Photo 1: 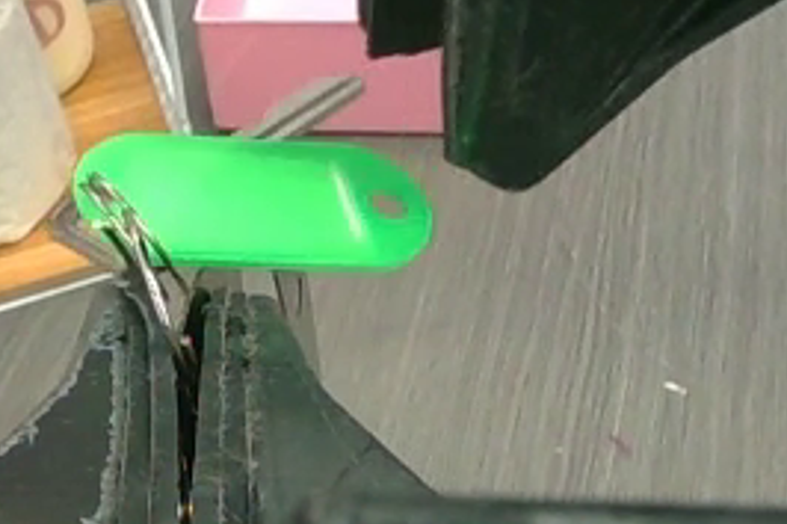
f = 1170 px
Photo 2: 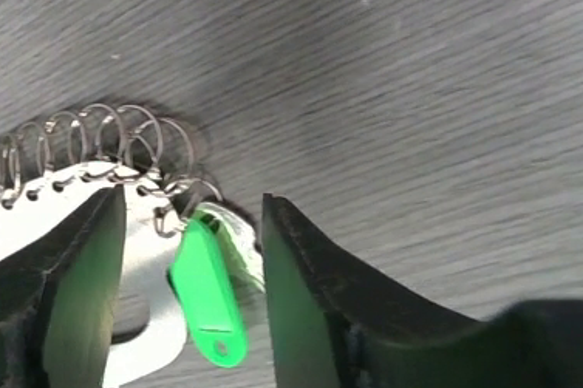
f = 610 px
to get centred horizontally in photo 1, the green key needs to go right.
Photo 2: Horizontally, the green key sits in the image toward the left.
